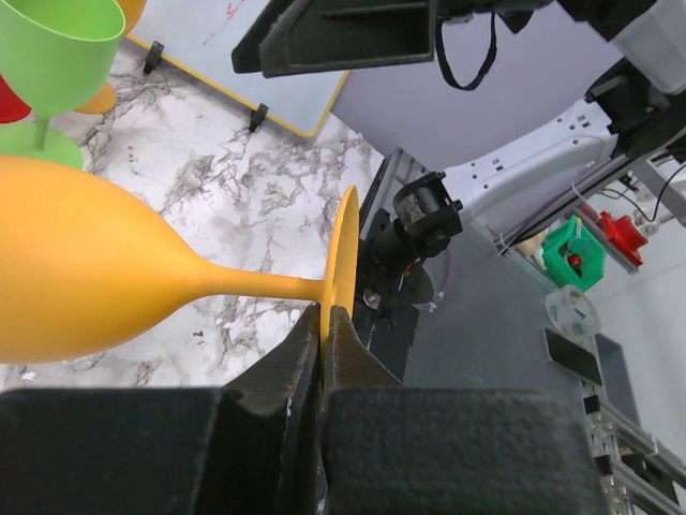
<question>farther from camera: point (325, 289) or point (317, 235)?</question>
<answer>point (317, 235)</answer>
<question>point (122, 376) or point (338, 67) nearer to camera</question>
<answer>point (338, 67)</answer>
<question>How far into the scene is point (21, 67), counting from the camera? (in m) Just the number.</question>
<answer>0.297</answer>
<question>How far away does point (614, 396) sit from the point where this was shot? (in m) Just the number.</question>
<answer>2.358</answer>
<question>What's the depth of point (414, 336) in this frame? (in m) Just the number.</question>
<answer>0.577</answer>
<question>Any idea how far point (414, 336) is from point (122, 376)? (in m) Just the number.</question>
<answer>0.363</answer>
